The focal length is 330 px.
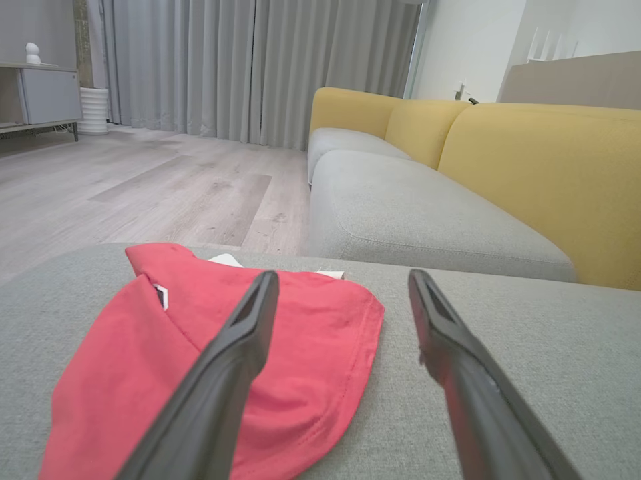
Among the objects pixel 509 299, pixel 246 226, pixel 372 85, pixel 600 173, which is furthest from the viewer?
pixel 372 85

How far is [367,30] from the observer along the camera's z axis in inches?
124.09

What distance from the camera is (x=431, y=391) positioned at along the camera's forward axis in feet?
0.747

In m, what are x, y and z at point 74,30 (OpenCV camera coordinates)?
(-1.862, -1.593, 2.554)

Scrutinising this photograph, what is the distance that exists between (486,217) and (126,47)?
366.1 cm

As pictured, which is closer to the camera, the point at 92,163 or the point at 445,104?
the point at 445,104

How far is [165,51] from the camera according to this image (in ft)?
10.379

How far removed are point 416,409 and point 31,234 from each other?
4.584 feet

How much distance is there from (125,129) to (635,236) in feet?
12.098

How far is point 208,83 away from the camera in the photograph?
3273mm

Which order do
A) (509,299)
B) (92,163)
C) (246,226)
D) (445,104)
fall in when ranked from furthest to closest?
(92,163) > (445,104) > (246,226) > (509,299)

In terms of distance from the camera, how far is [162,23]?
10.101ft

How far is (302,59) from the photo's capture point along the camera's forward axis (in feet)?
10.615

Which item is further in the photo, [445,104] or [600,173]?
[445,104]

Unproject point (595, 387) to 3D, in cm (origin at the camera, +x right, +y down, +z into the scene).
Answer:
(22.8, 12.3, 24.5)

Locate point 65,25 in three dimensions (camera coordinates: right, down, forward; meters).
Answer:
(-1.946, -1.649, 2.574)

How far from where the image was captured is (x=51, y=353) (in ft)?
0.785

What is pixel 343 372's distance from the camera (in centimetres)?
21.7

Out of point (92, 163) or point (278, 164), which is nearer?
point (92, 163)

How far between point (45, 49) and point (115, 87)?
2.743 feet

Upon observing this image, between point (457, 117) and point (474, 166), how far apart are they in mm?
356

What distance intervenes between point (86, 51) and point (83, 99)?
384 millimetres

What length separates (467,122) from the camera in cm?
139.7
